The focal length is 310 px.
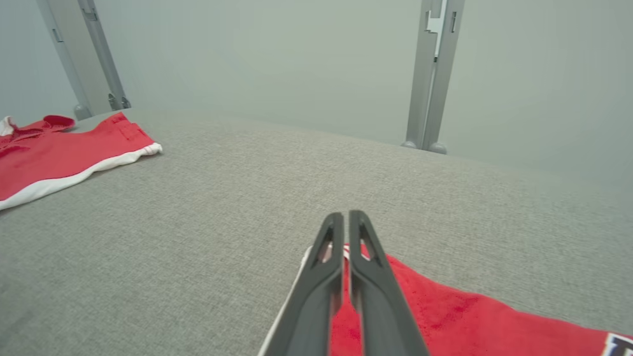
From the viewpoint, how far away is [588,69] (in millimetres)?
515

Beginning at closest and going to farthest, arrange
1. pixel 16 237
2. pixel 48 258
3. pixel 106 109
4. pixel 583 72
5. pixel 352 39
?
pixel 48 258 < pixel 16 237 < pixel 583 72 < pixel 352 39 < pixel 106 109

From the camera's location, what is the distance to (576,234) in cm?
24.0

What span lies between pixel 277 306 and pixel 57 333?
0.451 ft

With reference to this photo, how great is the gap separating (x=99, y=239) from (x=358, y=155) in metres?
0.266

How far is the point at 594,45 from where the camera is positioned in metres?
0.497

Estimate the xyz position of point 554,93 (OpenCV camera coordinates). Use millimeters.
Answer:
(435, -155, 555)

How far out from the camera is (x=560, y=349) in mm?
129

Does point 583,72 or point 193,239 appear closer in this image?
point 193,239

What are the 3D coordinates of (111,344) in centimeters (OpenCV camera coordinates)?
(-12.1, 9.8, 18.3)

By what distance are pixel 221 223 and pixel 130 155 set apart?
0.181 metres

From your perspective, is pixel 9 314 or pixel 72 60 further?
pixel 72 60

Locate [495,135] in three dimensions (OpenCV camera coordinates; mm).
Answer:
(371, -88, 637)

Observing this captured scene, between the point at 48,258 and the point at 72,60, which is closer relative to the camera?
the point at 48,258

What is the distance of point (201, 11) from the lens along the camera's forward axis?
2.696 ft

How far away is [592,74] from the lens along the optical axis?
51.5cm

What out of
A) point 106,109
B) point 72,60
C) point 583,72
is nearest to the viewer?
point 583,72

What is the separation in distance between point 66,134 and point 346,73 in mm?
523

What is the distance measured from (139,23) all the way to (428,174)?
38.19 inches

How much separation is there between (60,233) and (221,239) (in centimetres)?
14.6

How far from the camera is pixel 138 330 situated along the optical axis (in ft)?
0.618

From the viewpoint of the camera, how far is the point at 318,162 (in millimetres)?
357

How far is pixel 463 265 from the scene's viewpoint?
0.213m
